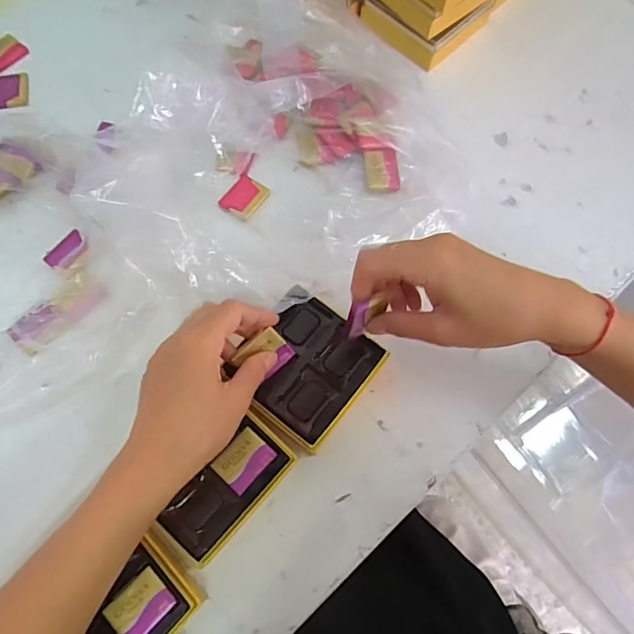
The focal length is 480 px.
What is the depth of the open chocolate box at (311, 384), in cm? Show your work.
Edges: (346, 320), (269, 423)
True size ~ 10.1 cm
Size in the image = sqrt((346 - 269)**2 + (423 - 320)**2) = 129 px
Distance = focal length * true size / size in the image = 480 * 10.1 / 129 = 37.6 cm
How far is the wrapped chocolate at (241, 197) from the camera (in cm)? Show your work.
Edges: (258, 182), (230, 213)
True size ~ 3.9 cm
Size in the image = sqrt((258 - 230)**2 + (213 - 182)**2) = 42 px
Distance = focal length * true size / size in the image = 480 * 3.9 / 42 = 44.6 cm
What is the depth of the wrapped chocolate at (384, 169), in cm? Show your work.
Edges: (382, 147), (382, 192)
True size ~ 4.1 cm
Size in the image = 192 - 147 = 45 px
Distance = focal length * true size / size in the image = 480 * 4.1 / 45 = 43.7 cm
